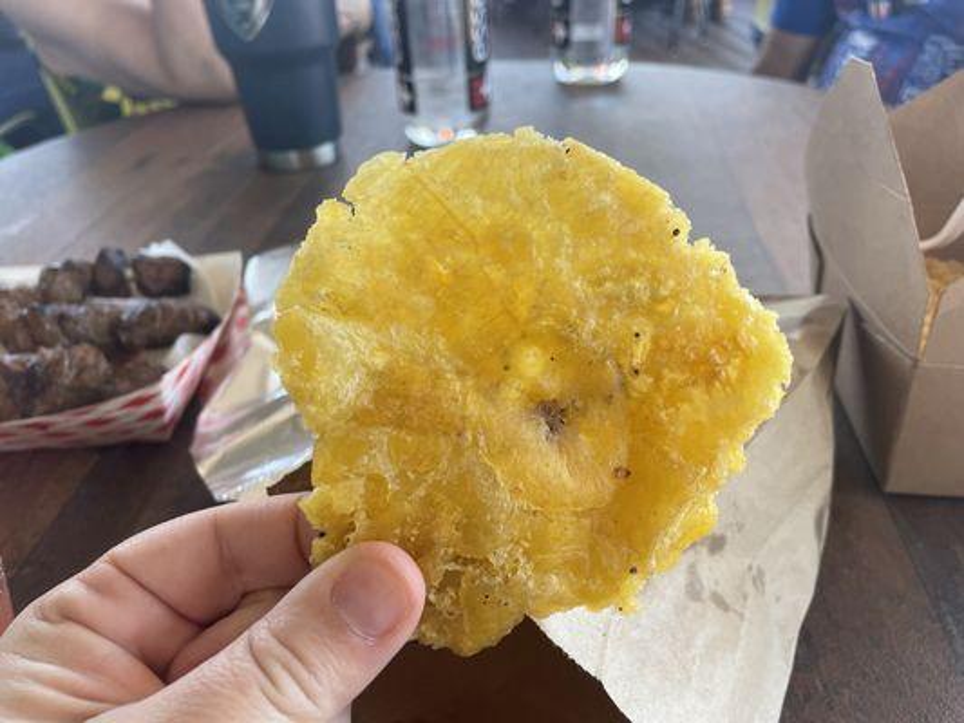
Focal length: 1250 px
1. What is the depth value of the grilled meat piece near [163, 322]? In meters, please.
0.491
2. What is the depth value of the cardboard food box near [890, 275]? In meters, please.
0.408
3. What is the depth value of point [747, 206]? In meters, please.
0.614
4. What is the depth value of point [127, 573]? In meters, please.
0.345
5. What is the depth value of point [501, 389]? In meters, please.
0.300
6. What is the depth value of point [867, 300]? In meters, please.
0.428
